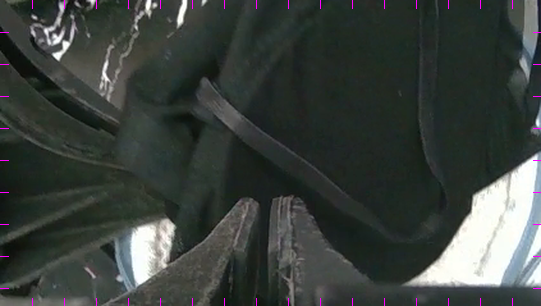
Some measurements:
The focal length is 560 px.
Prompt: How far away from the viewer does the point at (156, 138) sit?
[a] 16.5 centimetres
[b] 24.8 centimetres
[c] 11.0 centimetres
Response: [a] 16.5 centimetres

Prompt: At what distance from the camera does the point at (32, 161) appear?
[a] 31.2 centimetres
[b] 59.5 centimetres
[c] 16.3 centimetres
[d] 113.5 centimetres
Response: [c] 16.3 centimetres

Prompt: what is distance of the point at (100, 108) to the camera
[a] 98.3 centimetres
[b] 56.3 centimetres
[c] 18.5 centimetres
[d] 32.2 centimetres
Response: [c] 18.5 centimetres

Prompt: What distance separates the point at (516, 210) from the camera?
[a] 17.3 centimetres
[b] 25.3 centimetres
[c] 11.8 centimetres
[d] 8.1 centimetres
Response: [b] 25.3 centimetres

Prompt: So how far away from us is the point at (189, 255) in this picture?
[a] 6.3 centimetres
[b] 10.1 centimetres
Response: [b] 10.1 centimetres

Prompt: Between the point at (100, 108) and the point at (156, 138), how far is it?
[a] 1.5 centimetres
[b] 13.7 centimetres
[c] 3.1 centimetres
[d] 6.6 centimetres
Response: [c] 3.1 centimetres

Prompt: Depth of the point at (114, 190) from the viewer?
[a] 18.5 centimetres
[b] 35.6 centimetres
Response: [a] 18.5 centimetres

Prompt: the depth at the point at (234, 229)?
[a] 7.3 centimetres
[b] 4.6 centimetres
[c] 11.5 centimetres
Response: [c] 11.5 centimetres

